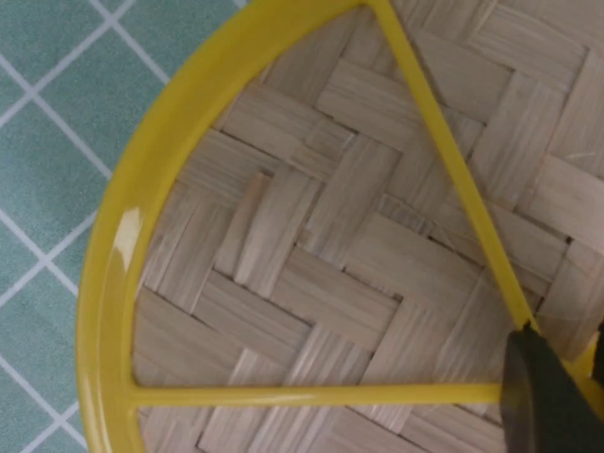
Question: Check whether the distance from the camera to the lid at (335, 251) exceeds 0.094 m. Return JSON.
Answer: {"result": true}

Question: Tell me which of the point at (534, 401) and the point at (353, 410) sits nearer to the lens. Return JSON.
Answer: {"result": "point at (534, 401)"}

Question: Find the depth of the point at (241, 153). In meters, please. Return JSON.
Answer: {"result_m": 0.198}

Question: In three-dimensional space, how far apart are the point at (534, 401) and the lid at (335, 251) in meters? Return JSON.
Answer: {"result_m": 0.105}

